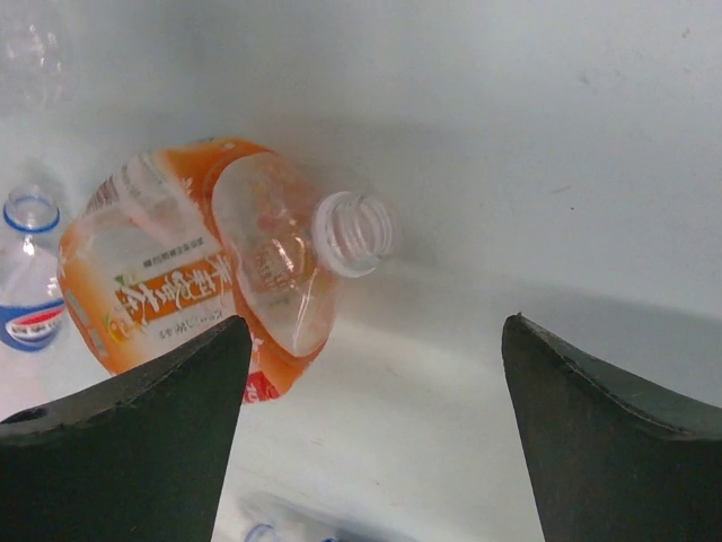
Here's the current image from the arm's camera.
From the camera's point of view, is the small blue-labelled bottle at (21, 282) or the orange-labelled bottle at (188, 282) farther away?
The small blue-labelled bottle.
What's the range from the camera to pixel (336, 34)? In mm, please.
About 181mm.
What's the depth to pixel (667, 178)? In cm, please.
About 14cm.
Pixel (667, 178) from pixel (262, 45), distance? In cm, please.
About 16cm.
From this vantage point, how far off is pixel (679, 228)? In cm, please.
About 15cm.
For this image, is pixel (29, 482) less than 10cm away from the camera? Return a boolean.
True
